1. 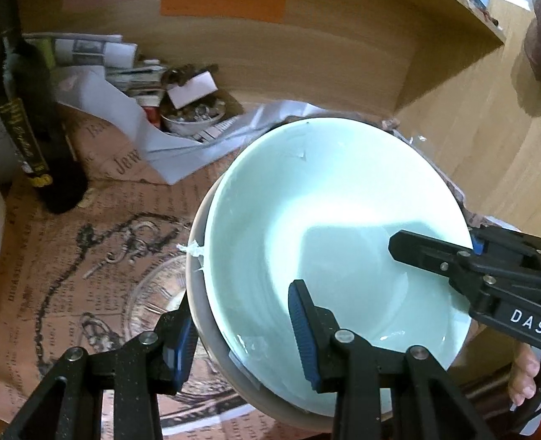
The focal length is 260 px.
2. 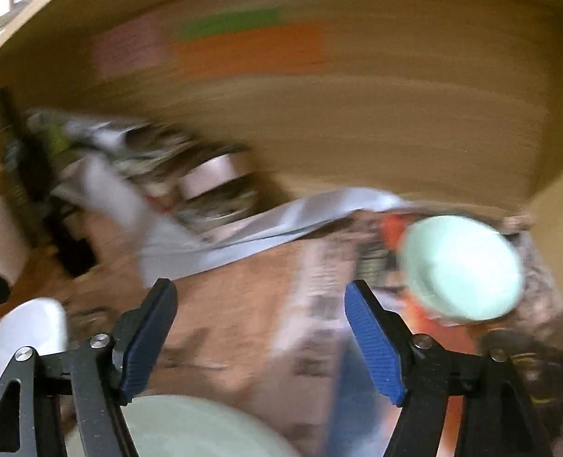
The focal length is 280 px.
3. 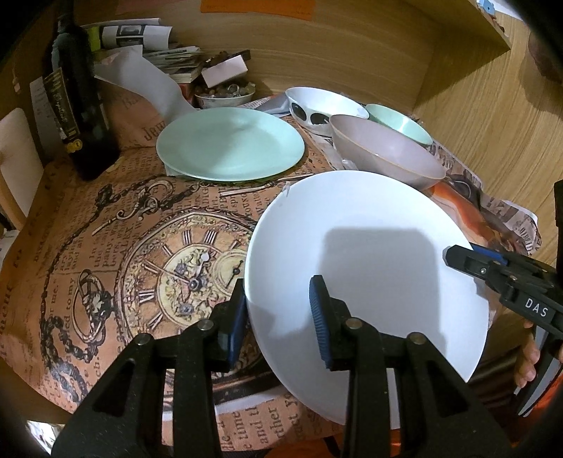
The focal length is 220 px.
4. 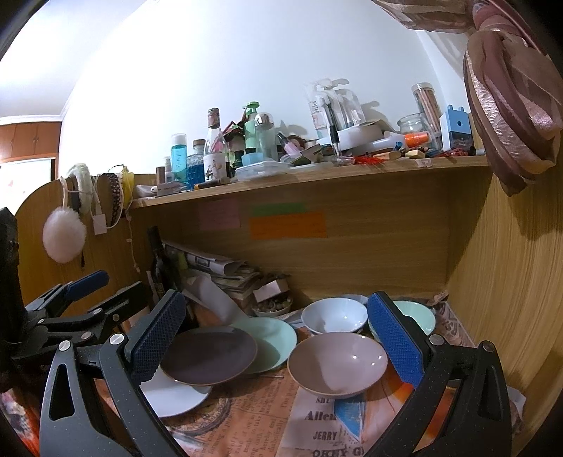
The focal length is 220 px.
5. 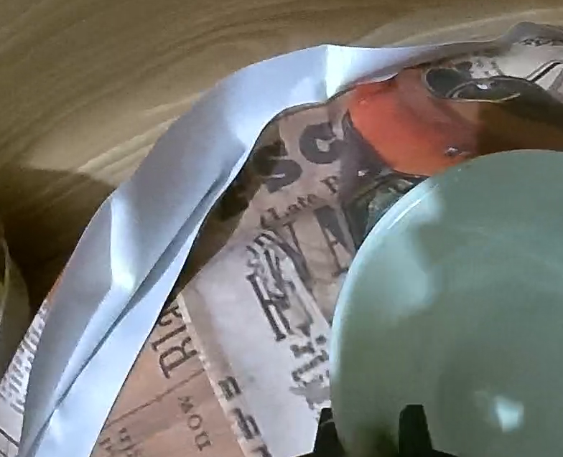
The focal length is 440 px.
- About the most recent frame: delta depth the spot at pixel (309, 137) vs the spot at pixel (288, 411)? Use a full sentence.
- The difference in camera distance, the spot at pixel (309, 137) minus the spot at pixel (288, 411), is 82 millimeters.
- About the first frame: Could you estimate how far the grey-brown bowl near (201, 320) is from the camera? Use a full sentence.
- From where the picture was taken, the grey-brown bowl near (201, 320) is about 87 millimeters away.
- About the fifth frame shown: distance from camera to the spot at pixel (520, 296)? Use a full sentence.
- The distance from the camera to the spot at pixel (520, 296) is 139 millimeters.
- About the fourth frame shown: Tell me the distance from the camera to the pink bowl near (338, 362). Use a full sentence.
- The pink bowl near (338, 362) has a depth from the camera of 327 millimeters.
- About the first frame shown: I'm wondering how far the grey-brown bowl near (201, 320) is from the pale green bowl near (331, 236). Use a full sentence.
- The vector from the pale green bowl near (331, 236) to the grey-brown bowl near (201, 320) has a length of 98 millimeters.
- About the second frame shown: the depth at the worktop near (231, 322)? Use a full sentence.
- The worktop near (231, 322) lies at roughly 265 millimeters from the camera.
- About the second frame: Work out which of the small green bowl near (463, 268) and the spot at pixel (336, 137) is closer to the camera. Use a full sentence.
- Between the small green bowl near (463, 268) and the spot at pixel (336, 137), the lens is nearest to the small green bowl near (463, 268).
